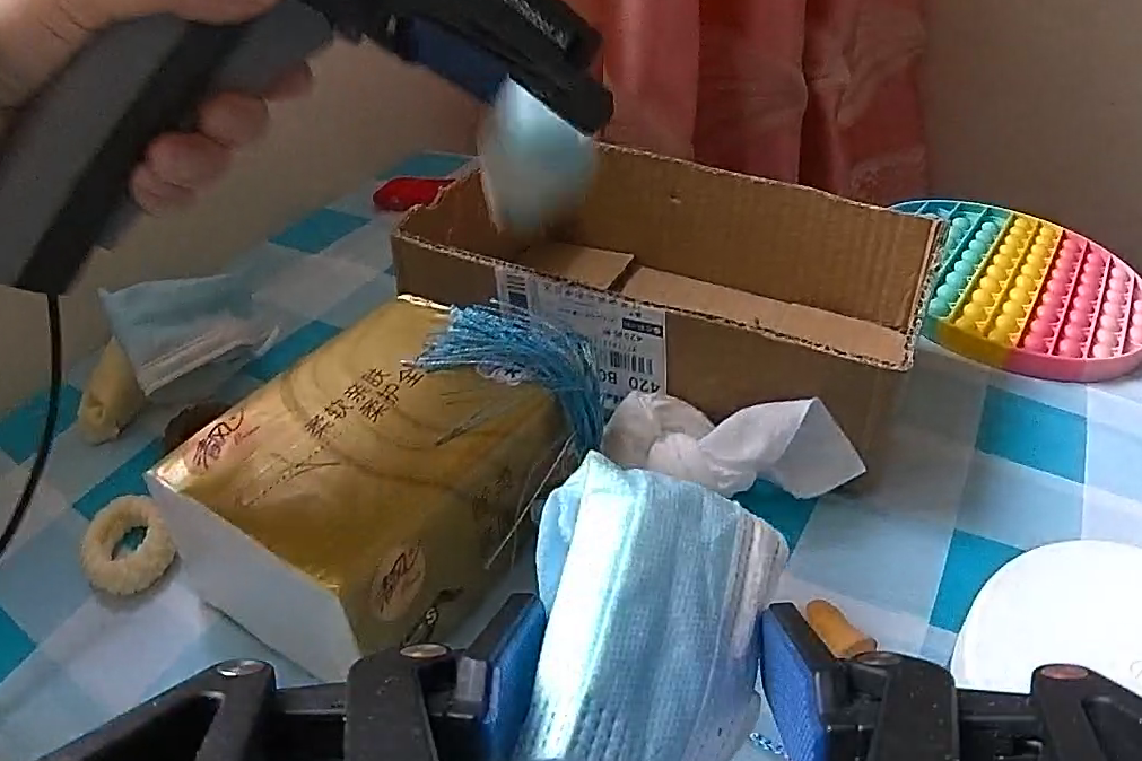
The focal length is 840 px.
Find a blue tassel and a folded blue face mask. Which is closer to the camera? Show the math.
Blue tassel: at (525, 349), depth ≈ 28.2 cm
Folded blue face mask: at (651, 643), depth ≈ 12.2 cm
Compare the depths: 12.2 < 28.2
Answer: folded blue face mask
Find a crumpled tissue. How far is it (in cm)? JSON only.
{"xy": [740, 439], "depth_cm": 30.1}
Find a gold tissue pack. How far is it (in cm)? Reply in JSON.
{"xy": [368, 486], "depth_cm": 23.4}
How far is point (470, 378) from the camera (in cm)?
27.8
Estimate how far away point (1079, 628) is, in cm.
19.0
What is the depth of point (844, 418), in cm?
30.8
